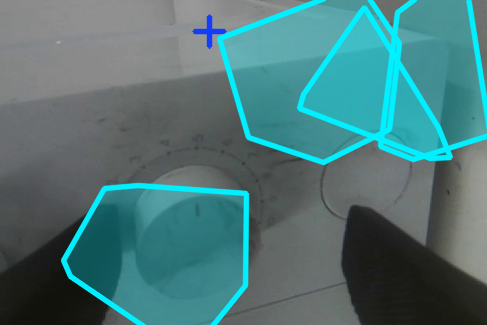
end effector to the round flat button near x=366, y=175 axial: 1 inch
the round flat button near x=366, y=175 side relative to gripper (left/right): Right
